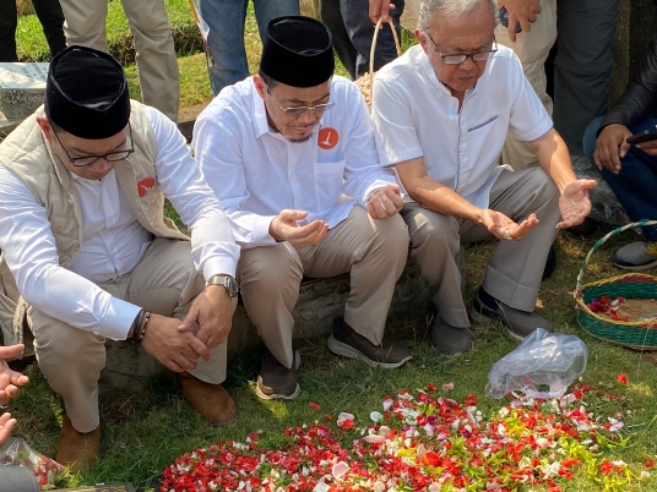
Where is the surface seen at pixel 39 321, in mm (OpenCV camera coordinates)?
(-1081, 282, 3499)

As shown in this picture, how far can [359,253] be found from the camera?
404 cm

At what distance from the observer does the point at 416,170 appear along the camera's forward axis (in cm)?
426

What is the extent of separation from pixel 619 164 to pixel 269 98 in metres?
2.06

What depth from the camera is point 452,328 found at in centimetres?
436

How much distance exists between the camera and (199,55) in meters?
8.54

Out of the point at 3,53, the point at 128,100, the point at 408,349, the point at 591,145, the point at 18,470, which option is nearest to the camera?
the point at 18,470

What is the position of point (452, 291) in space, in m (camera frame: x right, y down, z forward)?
(0.56, 0.21, 4.27)

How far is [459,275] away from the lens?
14.1 feet

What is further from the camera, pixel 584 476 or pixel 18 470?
pixel 584 476

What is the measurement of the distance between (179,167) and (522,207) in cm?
160

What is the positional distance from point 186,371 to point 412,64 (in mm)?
1710

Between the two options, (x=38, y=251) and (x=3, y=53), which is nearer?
(x=38, y=251)

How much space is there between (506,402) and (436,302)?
2.00 ft

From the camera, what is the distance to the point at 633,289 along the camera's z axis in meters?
4.77

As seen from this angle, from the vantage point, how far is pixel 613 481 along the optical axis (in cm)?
342

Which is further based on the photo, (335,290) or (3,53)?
(3,53)

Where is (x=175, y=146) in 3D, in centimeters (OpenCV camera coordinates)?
(-63, -41, 386)

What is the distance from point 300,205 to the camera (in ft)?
13.8

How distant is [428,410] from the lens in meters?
3.85

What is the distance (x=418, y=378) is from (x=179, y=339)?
120cm

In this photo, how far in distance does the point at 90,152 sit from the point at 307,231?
896 millimetres

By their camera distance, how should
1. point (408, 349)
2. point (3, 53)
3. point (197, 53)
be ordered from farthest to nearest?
1. point (197, 53)
2. point (3, 53)
3. point (408, 349)
